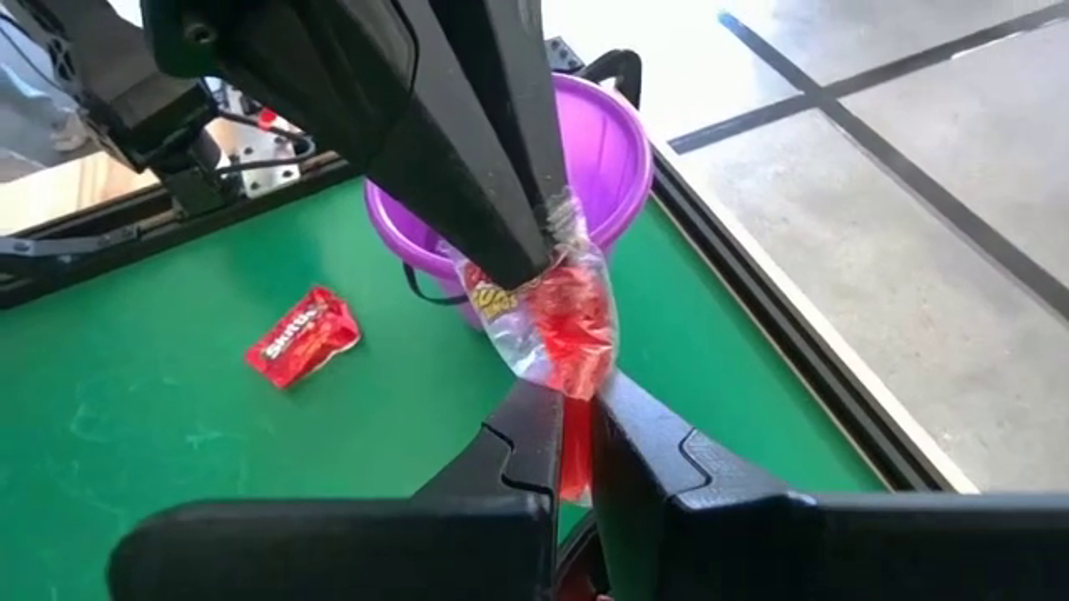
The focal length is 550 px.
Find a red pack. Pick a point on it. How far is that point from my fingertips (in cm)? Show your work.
Where the fingertips would meet: at (585, 389), depth ≈ 10.9 cm
Red pack: at (318, 331), depth ≈ 41.1 cm
Forward = object depth − fingertip depth = 41.1 − 10.9 = 30.2 cm
Right of the fingertips ≈ -17.2 cm
Down from the fingertips ≈ 0.8 cm
Straight-line distance = √(forward² + right² + down²) = √(30.2² + (-17.2)² + 0.8²) = 34.8 cm
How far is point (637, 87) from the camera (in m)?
0.56
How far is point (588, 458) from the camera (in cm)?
9.5
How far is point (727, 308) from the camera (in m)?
0.40
